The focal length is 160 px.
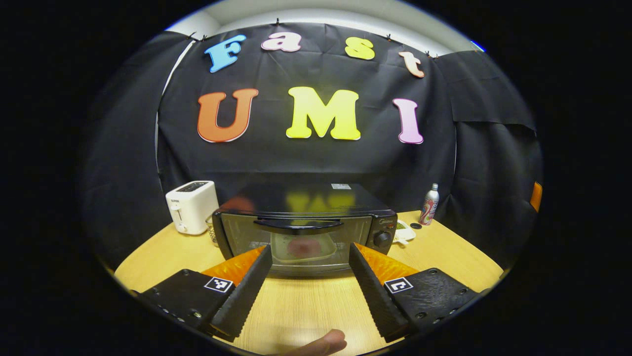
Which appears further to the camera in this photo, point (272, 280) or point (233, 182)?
point (233, 182)

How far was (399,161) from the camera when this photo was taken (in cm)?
67.8

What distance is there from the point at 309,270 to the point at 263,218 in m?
0.15

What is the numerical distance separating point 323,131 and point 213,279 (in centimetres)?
66.7

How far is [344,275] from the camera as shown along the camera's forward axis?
10.96 inches

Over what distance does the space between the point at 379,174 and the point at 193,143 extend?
86.5cm

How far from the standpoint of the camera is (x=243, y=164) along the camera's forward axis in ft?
1.96

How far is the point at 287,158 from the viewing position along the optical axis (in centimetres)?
62.8

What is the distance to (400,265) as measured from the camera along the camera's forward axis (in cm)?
9.0

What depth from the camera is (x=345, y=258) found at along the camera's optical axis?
26.0 centimetres

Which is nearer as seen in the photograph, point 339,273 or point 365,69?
point 339,273

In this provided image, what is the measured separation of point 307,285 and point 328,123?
659 mm

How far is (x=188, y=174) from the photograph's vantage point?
0.56 meters

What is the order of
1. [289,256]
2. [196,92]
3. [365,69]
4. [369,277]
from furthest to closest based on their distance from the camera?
1. [365,69]
2. [196,92]
3. [289,256]
4. [369,277]

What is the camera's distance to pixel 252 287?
0.262ft

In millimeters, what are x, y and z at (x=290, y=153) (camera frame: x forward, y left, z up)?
(627, 99, 125)

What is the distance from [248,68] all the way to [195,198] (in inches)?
26.93

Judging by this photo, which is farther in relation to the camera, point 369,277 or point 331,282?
point 331,282

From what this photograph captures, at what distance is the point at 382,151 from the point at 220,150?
0.71 metres

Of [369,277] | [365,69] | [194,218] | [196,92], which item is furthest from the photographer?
[365,69]

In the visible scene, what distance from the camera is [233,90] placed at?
1.776ft

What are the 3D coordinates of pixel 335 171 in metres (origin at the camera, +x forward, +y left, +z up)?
(0.661, -0.087, 0.043)

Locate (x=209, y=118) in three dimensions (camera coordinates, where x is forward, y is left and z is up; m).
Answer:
(0.538, 0.465, 0.311)
